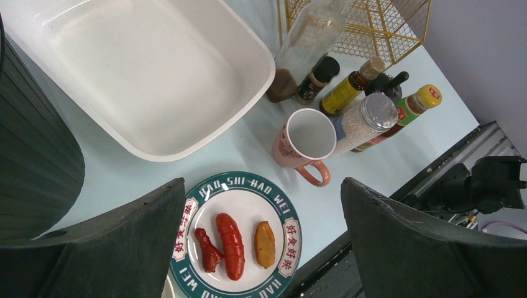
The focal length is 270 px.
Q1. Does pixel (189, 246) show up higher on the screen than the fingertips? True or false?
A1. False.

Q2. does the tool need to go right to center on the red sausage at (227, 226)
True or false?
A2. False.

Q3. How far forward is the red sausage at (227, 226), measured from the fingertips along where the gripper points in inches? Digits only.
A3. 3.2

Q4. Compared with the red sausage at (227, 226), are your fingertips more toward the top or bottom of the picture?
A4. Top.

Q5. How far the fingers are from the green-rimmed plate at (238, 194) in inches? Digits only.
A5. 11.2

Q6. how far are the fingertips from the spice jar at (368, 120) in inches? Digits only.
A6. 11.3

